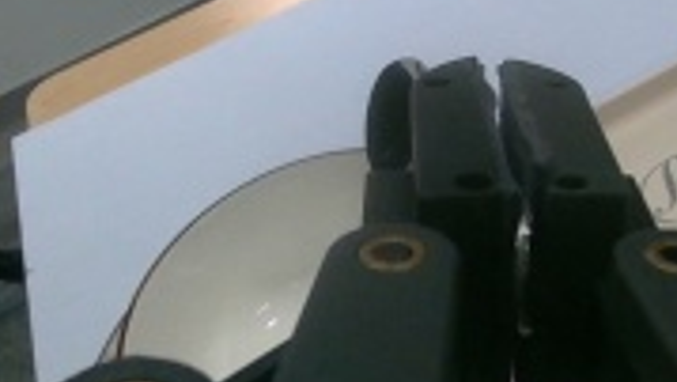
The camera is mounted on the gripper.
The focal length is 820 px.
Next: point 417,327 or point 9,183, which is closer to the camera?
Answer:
That would be point 417,327.
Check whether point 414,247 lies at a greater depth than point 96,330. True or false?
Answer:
False.
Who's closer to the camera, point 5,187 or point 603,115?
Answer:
It looks like point 603,115 is nearer.
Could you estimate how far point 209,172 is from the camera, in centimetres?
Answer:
Somewhere near 41.9 cm.
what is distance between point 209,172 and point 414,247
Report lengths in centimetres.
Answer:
They're about 34.7 cm apart.
